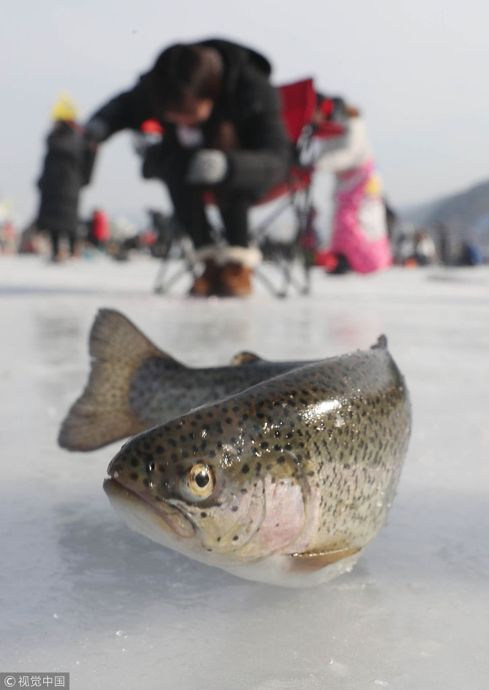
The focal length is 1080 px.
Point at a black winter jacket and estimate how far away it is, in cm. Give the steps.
Pixel: (231, 107)
Edge pixels: (117, 96), (284, 132)
Size in the image = √((284 - 117)² + (132 - 96)²) = 171 px
Real size ≈ 70.2 cm
Distance from the camera = focal length · real size / size in the image = 1080 · 70.2 / 171 = 443.4 cm
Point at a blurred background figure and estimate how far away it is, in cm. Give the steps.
Pixel: (208, 147)
Edge pixels: (187, 46), (239, 294)
Size in the image = √((239 - 187)² + (294 - 46)²) = 253 px
Real size ≈ 105.1 cm
Distance from the camera = focal length · real size / size in the image = 1080 · 105.1 / 253 = 448.6 cm
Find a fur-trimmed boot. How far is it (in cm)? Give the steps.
Pixel: (237, 269)
Edge pixels: (228, 296), (245, 247)
Size in the image = √((245 - 228)² + (296 - 247)²) = 52 px
Real size ≈ 22.6 cm
Distance from the camera = focal length · real size / size in the image = 1080 · 22.6 / 52 = 469.4 cm
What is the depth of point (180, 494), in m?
2.047
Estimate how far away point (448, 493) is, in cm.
234.3
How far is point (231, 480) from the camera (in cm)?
205.6
